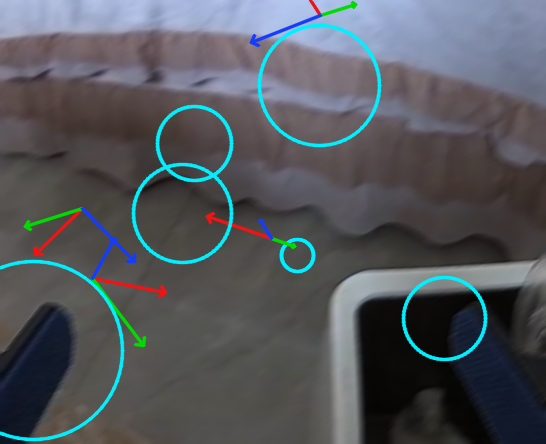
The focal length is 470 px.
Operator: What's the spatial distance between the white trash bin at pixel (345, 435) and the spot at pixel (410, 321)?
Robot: 121 millimetres
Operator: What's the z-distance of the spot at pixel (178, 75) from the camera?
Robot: 566 millimetres
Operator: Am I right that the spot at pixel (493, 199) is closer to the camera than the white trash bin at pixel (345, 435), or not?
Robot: no
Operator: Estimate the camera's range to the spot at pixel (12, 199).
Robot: 814 millimetres
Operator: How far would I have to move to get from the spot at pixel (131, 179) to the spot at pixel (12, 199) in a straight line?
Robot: 267 millimetres
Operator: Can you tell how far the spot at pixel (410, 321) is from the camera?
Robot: 345 millimetres
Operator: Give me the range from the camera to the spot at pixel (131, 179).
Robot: 780 millimetres
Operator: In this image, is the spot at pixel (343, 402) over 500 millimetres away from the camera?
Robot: no
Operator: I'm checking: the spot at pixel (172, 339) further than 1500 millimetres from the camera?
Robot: no
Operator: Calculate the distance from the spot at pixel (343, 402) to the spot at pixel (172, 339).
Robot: 395 millimetres
